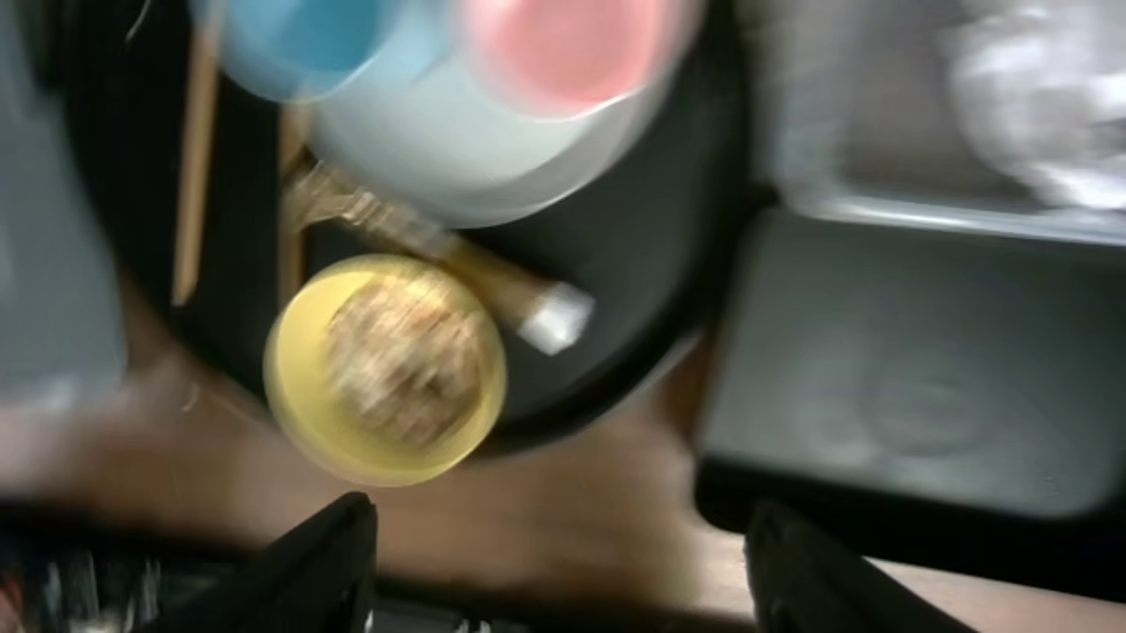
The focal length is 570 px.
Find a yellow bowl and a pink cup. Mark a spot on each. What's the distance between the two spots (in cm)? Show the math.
Yellow bowl: pixel (370, 459), depth ≈ 32.3 cm
Pink cup: pixel (569, 51), depth ≈ 21.4 cm
Offset across the image ≈ 21.2 cm
Depth offset = 32.3 − 21.4 = 10.9 cm
Straight-line distance = √(offset across the image² + depth offset²) = √(21.2² + 10.9²) = 23.8 cm
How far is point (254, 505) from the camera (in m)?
0.388
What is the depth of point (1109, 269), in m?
0.295
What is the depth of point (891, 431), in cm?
32.9
